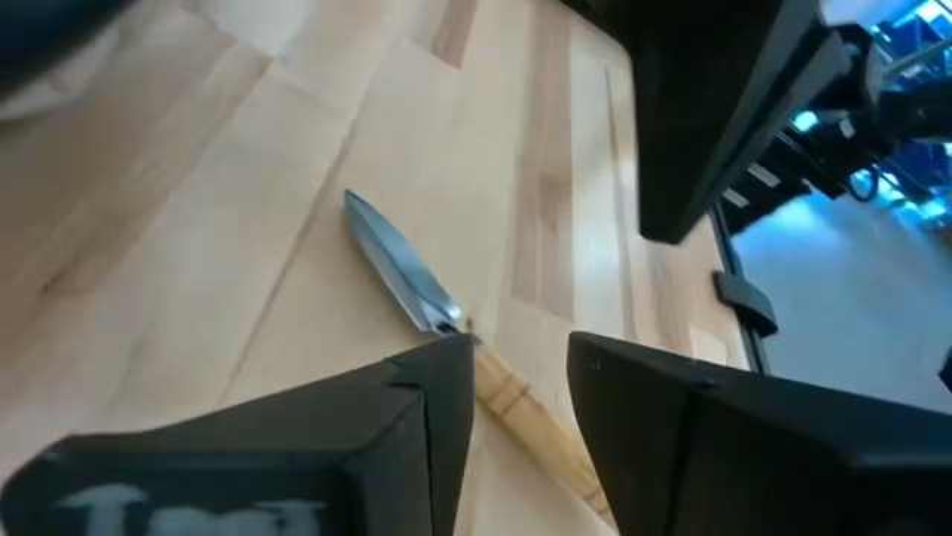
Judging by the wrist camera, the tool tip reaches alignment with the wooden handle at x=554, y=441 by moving down.
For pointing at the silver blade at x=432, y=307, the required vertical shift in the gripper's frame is down.
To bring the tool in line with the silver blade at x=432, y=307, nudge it left.
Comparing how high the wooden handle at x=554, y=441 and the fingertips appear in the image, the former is lower.
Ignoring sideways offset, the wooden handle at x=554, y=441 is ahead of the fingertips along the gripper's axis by 47 mm.
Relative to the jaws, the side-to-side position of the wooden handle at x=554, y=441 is 17 mm right.
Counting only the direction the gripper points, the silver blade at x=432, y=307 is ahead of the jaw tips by 77 mm.
